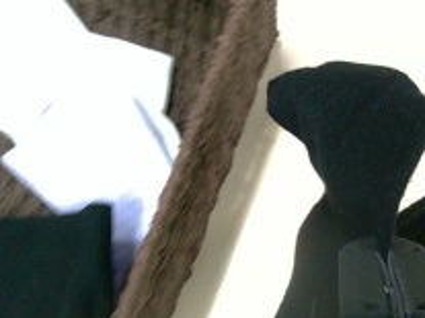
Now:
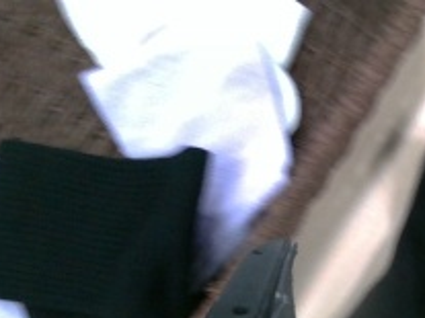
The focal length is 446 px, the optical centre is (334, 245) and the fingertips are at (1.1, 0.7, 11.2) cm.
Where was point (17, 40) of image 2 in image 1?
out of view
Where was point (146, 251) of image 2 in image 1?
[77, 286]
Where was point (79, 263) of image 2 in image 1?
[37, 299]
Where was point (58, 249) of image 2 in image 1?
[19, 292]
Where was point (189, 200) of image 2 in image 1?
[103, 240]
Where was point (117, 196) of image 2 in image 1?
[50, 246]
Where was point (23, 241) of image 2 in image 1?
out of view
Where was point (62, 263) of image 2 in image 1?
[25, 302]
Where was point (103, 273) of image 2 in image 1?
[56, 303]
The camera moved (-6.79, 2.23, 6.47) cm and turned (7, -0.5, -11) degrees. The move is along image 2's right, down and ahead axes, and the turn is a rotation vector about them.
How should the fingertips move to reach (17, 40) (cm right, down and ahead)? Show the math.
In image 1: out of view, so can't triangulate
Estimated depth ≈ 22.6 cm
Right of the camera ≈ -16.3 cm
Down from the camera ≈ -10.6 cm
From the fingertips = (right, down, depth) - fingertips = (-16.3, -10.6, 22.6) - (1.1, 0.7, 11.2) = (-17.4, -11.3, 11.4) cm
Between the fingers? no
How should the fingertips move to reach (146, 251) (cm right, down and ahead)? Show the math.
In image 1: (77, 286)
Lens distortion: small
Corrected for the turn = (77, 286) rotated by (-7, 0.5, 11) degrees = (71, 291)
Shift in x = 71 - 146 = -75 px
Pixels from centre = 71 - 334 = -263 px
Depth = (focal length * move right - pixels from centre * move ahead) / shift = (446 * (-6.79) - (-263) * 6.47) / (-75) = (-3028.34 - (-1701.61)) / (-75) = -1326.73 / (-75) = 17.7 cm
Right of the camera = (x - centre x) * depth / focal length = (146 - 334) * 17.7 / 446 = -7.5 cm
Down from the camera = (y - centre y) * depth / focal length = (251 - 245) * 17.7 / 446 = 0.2 cm
From the fingertips = (right, down, depth) - fingertips = (-7.5, 0.2, 17.7) - (1.1, 0.7, 11.2) = (-8.6, -0.5, 6.5) cm
Between the fingers? no
